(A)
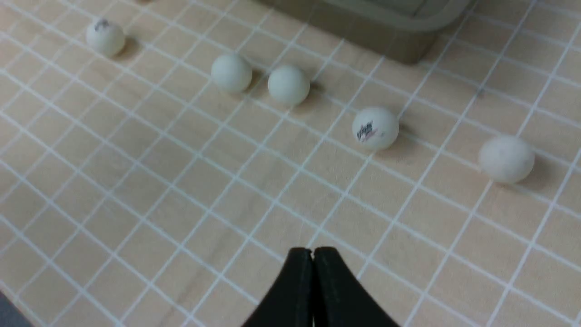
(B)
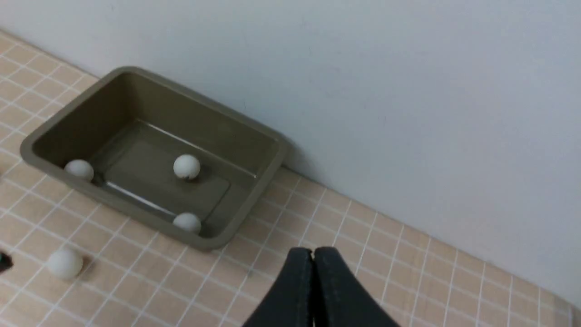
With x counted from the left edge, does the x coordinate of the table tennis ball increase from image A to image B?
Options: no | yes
no
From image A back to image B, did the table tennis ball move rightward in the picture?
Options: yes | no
no
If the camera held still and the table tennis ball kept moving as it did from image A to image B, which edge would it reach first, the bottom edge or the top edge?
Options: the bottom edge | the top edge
the bottom edge
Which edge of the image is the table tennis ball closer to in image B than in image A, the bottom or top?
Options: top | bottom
bottom
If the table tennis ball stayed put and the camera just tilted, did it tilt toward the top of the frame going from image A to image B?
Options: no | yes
yes
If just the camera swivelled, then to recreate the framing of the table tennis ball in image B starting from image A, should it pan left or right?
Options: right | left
right
